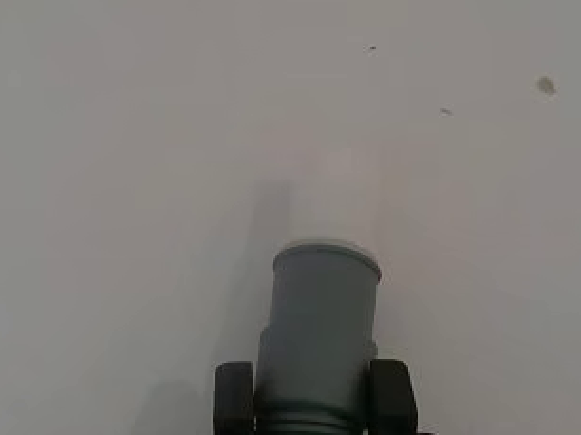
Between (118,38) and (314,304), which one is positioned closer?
(314,304)

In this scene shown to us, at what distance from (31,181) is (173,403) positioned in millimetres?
87

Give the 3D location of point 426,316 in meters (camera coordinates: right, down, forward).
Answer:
(0.035, 0.026, 0.192)

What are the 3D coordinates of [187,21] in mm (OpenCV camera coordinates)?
(-35, -65, 261)

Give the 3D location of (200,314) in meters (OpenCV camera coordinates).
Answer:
(-0.025, 0.027, 0.208)

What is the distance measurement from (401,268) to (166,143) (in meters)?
0.086

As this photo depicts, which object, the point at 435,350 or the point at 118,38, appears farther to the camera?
the point at 118,38

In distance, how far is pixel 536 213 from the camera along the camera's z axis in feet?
0.684

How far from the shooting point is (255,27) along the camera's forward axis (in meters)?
0.256

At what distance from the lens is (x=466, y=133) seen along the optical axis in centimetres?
22.3

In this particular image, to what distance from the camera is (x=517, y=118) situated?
0.225 meters

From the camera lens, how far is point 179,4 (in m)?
0.265

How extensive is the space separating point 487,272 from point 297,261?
57 millimetres

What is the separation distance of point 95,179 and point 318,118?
0.071 metres

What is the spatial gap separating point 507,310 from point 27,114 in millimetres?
162

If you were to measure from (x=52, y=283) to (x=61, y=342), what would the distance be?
0.062ft

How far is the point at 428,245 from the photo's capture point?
0.665ft

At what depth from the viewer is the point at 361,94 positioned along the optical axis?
234 millimetres

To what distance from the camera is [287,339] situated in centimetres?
16.3

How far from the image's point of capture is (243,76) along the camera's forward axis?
0.247 meters
